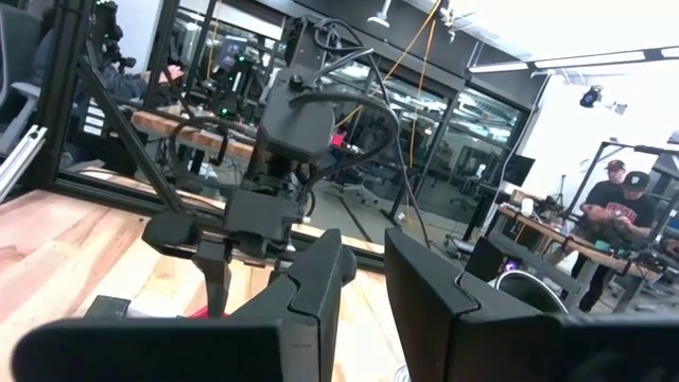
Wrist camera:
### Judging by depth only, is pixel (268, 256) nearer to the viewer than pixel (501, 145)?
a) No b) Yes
b

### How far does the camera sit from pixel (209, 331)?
3 centimeters

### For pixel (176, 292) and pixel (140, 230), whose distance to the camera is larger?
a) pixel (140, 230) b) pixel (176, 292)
a

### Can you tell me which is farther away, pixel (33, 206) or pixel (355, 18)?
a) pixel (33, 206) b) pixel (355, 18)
b

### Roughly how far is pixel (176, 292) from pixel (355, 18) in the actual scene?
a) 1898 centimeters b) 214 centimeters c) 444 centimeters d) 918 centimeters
c

